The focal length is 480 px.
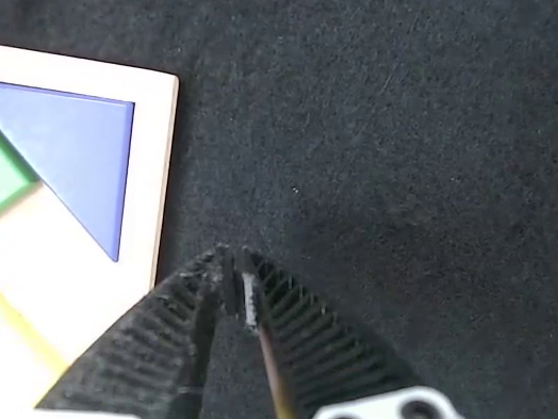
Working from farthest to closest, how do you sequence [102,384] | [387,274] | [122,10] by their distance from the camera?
[387,274], [122,10], [102,384]

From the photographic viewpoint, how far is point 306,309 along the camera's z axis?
4.21 inches

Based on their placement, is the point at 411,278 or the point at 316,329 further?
the point at 411,278

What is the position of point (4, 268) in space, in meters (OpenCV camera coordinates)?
(-0.083, 0.018, 0.147)

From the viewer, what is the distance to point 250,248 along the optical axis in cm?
15.5

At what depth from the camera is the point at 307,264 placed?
0.16 metres

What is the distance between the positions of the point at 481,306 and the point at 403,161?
0.06 meters

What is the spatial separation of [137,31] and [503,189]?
0.405 feet

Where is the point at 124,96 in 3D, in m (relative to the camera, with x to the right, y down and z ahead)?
(-0.043, -0.032, 0.134)

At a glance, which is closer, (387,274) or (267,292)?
(267,292)

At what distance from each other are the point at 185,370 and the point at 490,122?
12.0 centimetres

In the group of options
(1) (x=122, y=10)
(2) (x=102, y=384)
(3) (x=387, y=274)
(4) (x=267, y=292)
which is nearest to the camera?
(2) (x=102, y=384)

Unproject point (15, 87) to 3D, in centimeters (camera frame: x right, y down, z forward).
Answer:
(-7.2, -3.3, 13.2)

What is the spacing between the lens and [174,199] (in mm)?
150

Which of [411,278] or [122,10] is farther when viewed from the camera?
[411,278]

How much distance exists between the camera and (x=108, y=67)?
13.2 centimetres

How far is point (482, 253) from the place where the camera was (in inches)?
6.33

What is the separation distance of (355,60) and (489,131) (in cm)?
4.8

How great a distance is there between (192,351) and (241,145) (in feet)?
0.24

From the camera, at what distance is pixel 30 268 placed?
0.485 ft

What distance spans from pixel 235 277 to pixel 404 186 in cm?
6.4

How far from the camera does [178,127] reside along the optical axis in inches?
5.76

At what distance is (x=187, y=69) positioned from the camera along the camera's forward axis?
14.3 cm
